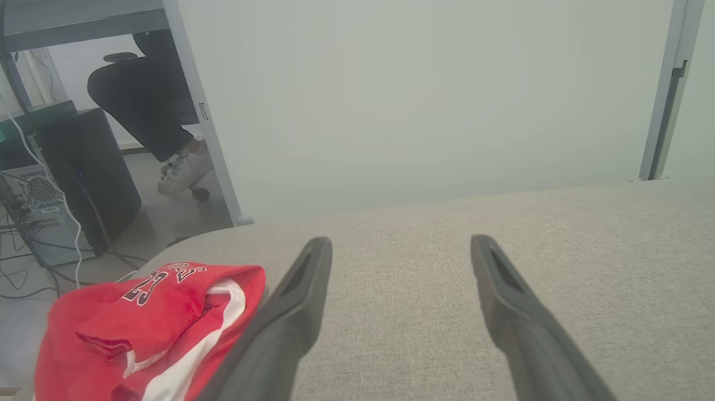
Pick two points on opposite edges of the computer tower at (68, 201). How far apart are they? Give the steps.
Physical size: about 44.2 cm
Edge pixels: (37, 127), (91, 255)
Apparent size = sqrt((91 - 37)^2 + (255 - 127)^2) = 139 px
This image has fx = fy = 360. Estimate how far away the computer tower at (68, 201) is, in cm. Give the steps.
Distance = focal length * physical size / apparent size = 360 * 44.2 / 139 = 114.5 cm
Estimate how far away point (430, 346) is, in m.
0.266
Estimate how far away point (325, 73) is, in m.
0.707
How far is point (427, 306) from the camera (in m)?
0.304
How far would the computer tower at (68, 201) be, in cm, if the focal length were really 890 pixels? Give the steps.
Distance = focal length * physical size / apparent size = 890 * 44.2 / 139 = 283.0 cm
